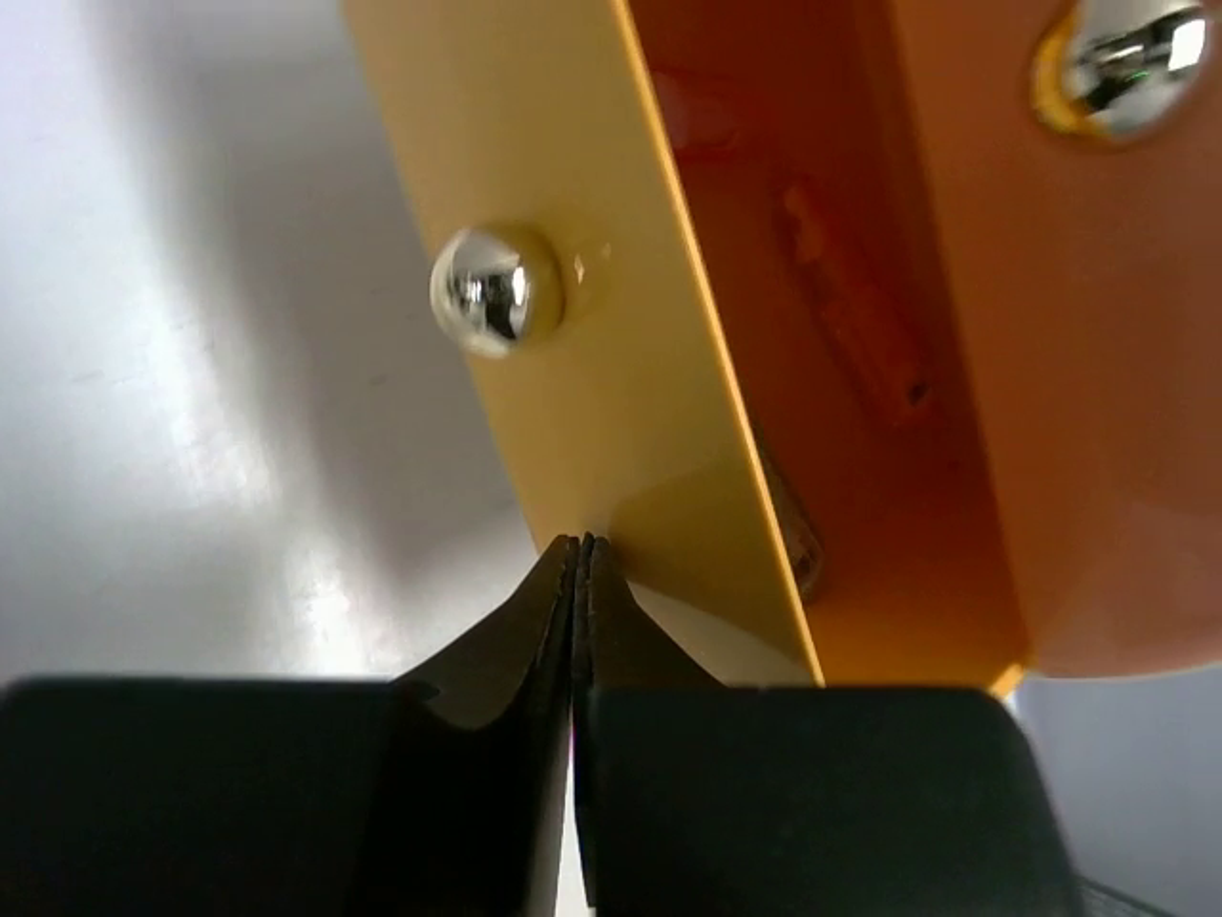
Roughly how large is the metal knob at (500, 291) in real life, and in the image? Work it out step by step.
Real size ≈ 2.2 cm
Edge pixels: (430, 291), (562, 291)
Apparent size = 562 − 430 = 132 px
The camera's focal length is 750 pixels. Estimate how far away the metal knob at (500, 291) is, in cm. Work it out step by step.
Distance from the camera = focal length × real size ÷ apparent size = 750 × 2.2 ÷ 132 = 12.5 cm
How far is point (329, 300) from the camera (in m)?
0.243
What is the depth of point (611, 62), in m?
0.098
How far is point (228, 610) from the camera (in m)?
0.227
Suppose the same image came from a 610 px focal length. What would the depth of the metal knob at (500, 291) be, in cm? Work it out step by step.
Distance from the camera = focal length × real size ÷ apparent size = 610 × 2.2 ÷ 132 = 10.2 cm
